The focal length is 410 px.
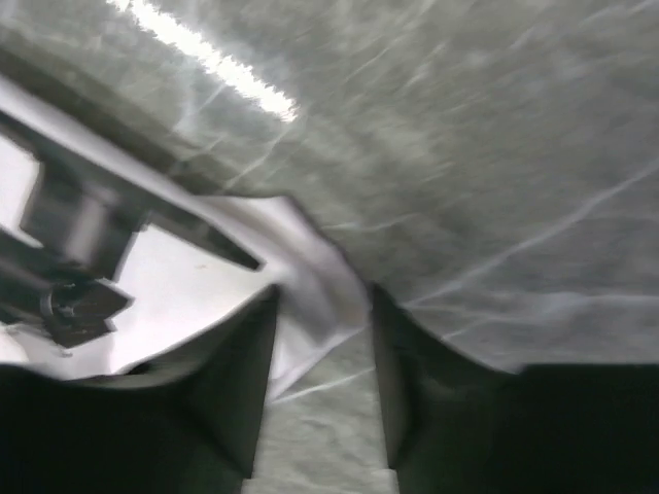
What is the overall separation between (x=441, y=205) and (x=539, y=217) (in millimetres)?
30

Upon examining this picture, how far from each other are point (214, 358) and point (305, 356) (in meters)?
0.083

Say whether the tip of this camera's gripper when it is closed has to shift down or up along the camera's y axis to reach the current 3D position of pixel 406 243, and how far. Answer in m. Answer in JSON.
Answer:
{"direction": "up", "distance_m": 0.019}

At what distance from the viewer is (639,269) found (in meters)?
0.125

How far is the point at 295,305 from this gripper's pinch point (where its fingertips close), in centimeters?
1.1

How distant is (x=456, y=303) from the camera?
148 mm

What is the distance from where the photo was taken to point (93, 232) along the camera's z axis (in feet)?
0.458

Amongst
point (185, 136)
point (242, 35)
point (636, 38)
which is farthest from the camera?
point (185, 136)

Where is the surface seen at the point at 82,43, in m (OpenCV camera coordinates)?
(-0.084, -0.066, 0.132)

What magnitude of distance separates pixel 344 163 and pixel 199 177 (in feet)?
0.182

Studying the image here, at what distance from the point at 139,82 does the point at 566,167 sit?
137 mm

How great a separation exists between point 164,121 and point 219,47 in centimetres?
3.5

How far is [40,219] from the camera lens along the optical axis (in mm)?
143

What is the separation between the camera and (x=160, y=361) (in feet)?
0.267

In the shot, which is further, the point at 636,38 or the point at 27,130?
the point at 27,130

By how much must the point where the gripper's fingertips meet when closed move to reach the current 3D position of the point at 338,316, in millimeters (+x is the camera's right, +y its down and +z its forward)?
(6, 9, 6)

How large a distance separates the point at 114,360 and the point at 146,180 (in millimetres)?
97

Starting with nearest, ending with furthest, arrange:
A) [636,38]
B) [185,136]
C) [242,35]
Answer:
1. [636,38]
2. [242,35]
3. [185,136]

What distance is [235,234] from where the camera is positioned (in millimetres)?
133

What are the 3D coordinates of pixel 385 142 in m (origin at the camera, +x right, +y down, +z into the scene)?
(0.015, -0.031, 0.124)

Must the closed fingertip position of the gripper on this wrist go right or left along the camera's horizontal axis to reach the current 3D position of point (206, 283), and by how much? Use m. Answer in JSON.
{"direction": "left", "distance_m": 0.042}

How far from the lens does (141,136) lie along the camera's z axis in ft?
0.475

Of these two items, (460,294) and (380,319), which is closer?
(380,319)

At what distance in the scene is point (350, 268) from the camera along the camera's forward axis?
15.2 cm

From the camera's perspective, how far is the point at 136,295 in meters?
0.154

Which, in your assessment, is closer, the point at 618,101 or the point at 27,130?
the point at 618,101

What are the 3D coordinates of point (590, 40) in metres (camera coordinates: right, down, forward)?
(0.062, -0.050, 0.098)
